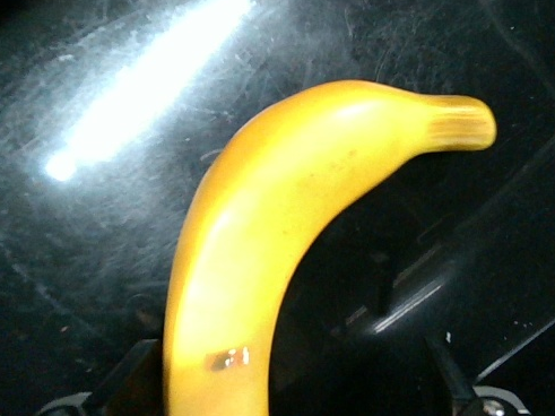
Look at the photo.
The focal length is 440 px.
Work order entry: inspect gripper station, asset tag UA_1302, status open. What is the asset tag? The asset tag is UA_1302.
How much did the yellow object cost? Can't tell from the photo.
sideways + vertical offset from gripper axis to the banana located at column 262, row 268 Left: 0.7cm, then up: 4.0cm.
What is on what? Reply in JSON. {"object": "banana", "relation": "on", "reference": "dark shiny surface"}
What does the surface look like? It is a dark, shiny, scratched surface reflecting a bright light.
